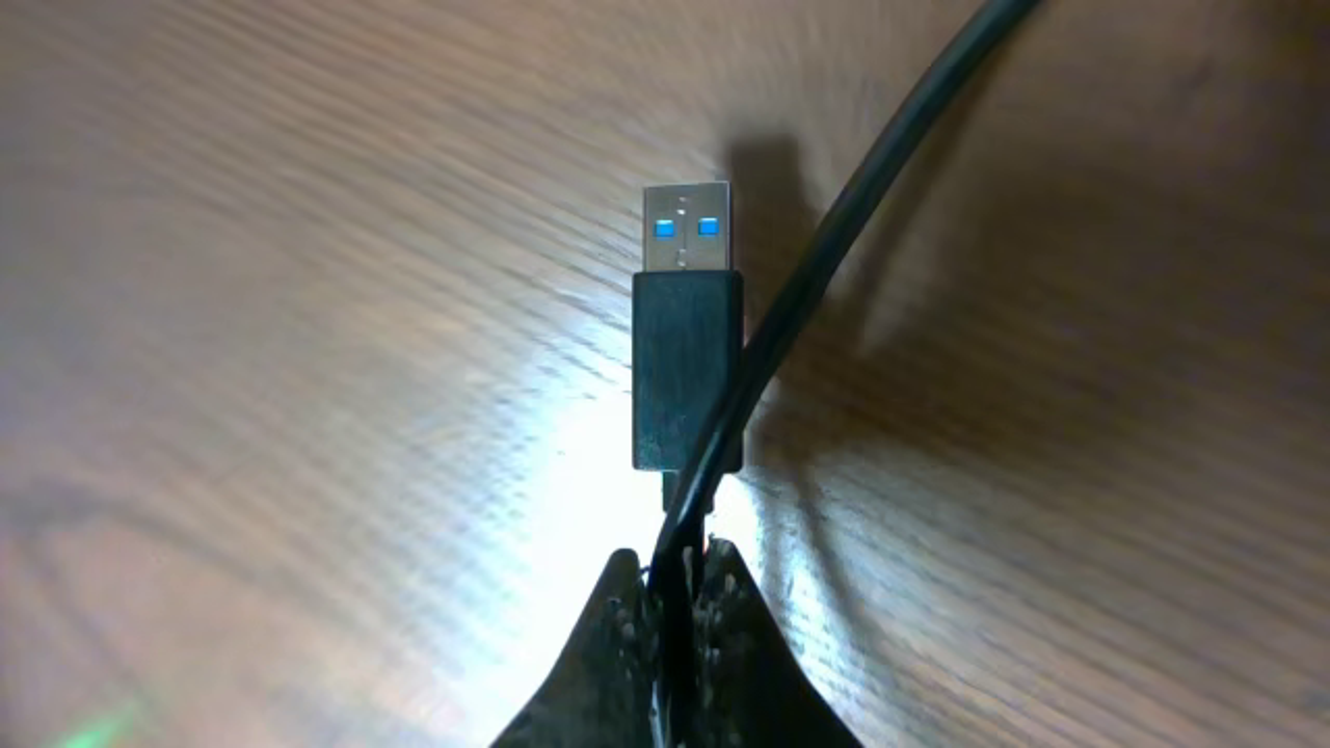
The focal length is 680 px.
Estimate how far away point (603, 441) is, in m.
0.13
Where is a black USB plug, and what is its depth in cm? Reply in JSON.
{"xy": [686, 283], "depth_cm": 8.8}
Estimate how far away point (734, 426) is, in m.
0.09
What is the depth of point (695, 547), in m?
0.09
